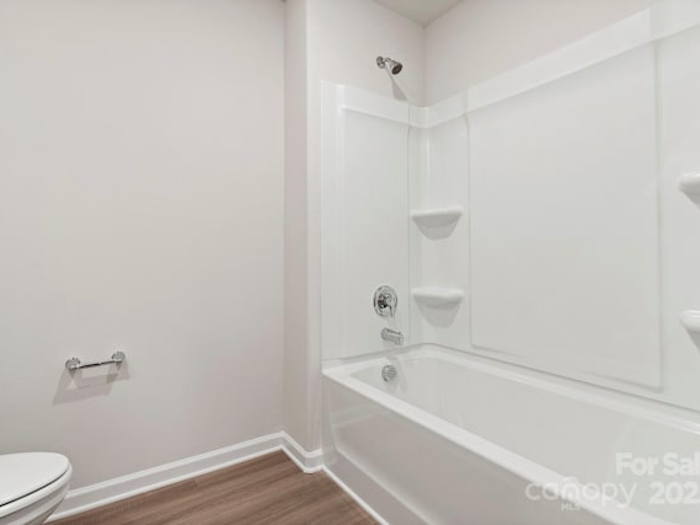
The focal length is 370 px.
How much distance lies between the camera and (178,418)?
1888 millimetres

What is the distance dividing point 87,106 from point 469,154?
1913 millimetres

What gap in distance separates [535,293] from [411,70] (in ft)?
5.25

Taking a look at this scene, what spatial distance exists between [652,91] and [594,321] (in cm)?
93

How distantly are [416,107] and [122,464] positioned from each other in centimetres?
253

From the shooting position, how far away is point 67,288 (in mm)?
1631

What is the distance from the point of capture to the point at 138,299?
1786 millimetres

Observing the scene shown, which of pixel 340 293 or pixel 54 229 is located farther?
pixel 340 293

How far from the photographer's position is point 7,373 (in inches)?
60.0

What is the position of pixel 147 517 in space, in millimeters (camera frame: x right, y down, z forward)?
(-883, 1107, 1610)

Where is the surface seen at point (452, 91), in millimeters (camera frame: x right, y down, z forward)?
(624, -1045, 2267)

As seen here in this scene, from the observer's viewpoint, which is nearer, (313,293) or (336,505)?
(336,505)

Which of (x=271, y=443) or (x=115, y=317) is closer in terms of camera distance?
(x=115, y=317)

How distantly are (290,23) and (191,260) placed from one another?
57.4 inches

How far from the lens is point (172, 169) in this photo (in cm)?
187

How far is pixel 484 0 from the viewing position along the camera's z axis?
2.07 metres

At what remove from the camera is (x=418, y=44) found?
96.6 inches

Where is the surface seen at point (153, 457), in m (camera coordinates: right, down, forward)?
(-0.97, 0.96, 1.82)

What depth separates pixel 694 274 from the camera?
4.36ft

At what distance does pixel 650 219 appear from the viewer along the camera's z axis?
4.69 feet

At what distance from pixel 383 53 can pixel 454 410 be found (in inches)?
84.4
